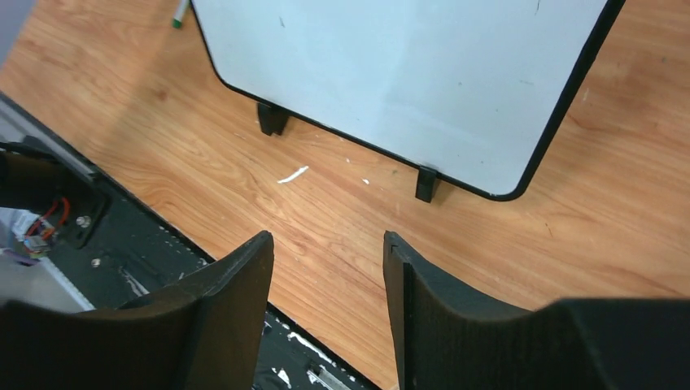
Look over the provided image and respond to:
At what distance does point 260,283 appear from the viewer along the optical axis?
0.122 metres

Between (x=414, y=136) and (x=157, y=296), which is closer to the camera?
(x=157, y=296)

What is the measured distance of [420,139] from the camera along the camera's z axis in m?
0.244

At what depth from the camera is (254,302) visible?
0.112 metres

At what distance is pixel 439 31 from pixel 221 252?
27.2 cm

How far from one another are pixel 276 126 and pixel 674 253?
1.023ft

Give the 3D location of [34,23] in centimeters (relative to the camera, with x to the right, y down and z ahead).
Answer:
(-47.1, -25.9, 53.1)

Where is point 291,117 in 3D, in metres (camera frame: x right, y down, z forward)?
(-0.049, -0.074, 0.342)

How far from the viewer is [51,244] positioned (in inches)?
16.66

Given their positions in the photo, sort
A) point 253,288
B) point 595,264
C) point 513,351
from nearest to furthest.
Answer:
point 513,351 → point 253,288 → point 595,264

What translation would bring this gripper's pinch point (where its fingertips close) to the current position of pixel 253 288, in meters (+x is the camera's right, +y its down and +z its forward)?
(-0.023, 0.011, -0.037)

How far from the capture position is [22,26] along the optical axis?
21.69 inches

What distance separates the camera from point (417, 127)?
0.238 metres

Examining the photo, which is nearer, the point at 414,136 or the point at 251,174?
the point at 414,136

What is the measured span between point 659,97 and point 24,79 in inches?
29.54

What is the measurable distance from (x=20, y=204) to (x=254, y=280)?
43.6 cm

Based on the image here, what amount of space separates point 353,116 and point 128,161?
29.7 centimetres

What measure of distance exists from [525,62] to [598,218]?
13.9 cm

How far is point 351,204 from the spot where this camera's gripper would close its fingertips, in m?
0.156

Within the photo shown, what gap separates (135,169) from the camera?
403 millimetres

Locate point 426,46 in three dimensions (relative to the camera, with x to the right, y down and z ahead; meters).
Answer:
(0.048, -0.083, 0.198)

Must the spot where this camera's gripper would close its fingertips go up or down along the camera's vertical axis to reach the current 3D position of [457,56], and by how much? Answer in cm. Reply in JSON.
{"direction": "up", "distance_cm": 9.5}

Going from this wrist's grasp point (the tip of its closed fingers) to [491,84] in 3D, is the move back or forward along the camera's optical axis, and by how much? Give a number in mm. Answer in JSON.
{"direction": "forward", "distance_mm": 40}

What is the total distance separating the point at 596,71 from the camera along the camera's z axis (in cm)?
25.6

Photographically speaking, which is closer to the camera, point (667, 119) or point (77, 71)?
point (667, 119)

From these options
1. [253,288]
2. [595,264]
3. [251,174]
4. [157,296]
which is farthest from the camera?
[251,174]

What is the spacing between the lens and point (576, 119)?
0.256 metres
